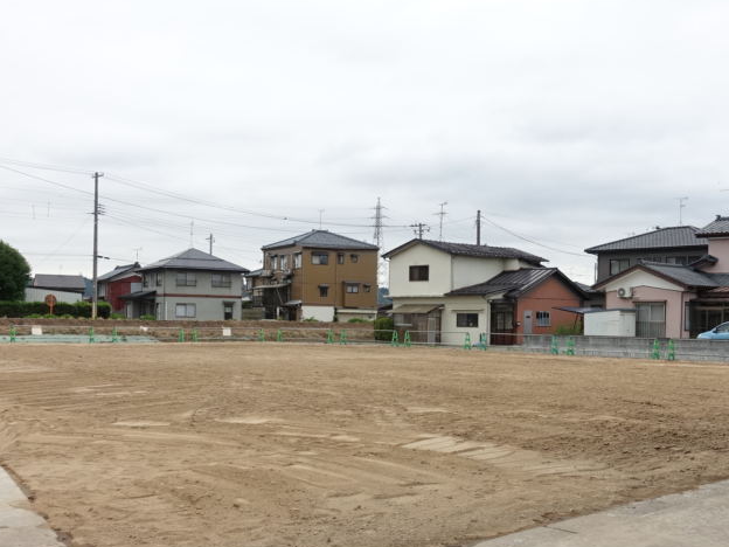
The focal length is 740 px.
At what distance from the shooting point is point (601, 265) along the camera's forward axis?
41084 mm

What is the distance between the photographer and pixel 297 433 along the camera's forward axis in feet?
31.8

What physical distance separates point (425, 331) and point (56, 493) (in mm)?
33967

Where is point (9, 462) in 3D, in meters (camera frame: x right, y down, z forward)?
(-3.74, 2.01, 7.90)

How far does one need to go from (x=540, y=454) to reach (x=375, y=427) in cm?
269

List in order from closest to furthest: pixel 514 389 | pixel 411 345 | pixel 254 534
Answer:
pixel 254 534 → pixel 514 389 → pixel 411 345

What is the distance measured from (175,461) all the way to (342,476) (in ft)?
6.42

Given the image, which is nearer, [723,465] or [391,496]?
[391,496]

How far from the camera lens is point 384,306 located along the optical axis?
62707 millimetres

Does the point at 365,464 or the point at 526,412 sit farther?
the point at 526,412

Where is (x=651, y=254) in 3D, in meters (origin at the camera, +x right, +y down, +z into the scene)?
(15.42, -1.01, 39.30)

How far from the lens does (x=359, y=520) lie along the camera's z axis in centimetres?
558

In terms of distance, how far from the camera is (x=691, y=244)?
126 ft

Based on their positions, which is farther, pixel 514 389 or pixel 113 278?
pixel 113 278

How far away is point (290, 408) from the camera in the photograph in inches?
476

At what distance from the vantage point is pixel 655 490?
21.2 ft

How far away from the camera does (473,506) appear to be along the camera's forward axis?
596 centimetres

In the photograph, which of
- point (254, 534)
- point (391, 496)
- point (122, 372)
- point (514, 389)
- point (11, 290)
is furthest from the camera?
point (11, 290)

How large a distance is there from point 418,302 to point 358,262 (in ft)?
51.1

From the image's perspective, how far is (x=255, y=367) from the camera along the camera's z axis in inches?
810

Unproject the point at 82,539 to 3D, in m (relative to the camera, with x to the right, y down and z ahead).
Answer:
(-1.96, 1.85, 5.14)

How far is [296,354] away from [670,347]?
44.0ft

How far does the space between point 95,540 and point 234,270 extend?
2128 inches
